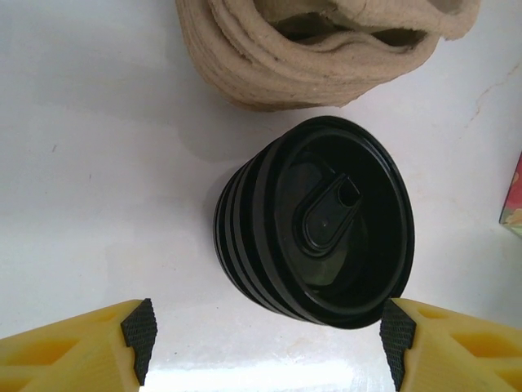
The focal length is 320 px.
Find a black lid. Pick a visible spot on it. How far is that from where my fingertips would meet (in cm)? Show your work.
Where the fingertips would meet: pixel (266, 315), depth ≈ 9.4 cm
Black lid: pixel (321, 228), depth ≈ 15.8 cm
Ahead = object depth - fingertip depth = 15.8 - 9.4 = 6.4 cm
Right of the fingertips ≈ 2.8 cm
Down from the fingertips ≈ -1.9 cm
Distance = √(ahead² + right² + down²) = √(6.4² + 2.8² + (-1.9)²) = 7.2 cm
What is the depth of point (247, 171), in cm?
14.9
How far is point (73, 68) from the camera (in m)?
0.170
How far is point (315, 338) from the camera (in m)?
0.203
